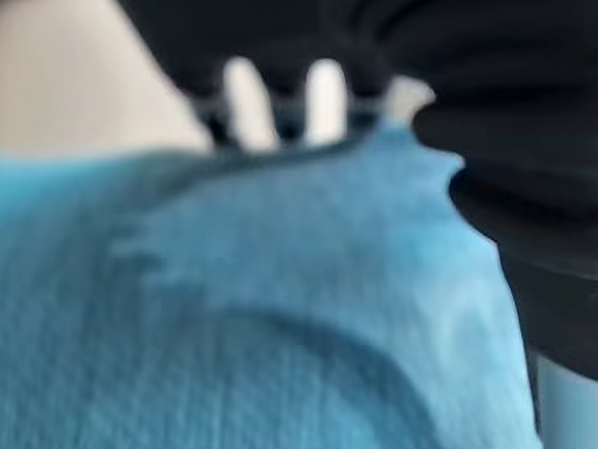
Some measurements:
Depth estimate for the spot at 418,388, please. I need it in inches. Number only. 4.4
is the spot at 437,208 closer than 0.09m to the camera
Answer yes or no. no
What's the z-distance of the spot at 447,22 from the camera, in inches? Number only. 2.5
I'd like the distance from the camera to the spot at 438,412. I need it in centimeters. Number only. 11.0
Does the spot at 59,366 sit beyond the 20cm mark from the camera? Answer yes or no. no
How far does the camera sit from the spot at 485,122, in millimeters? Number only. 64
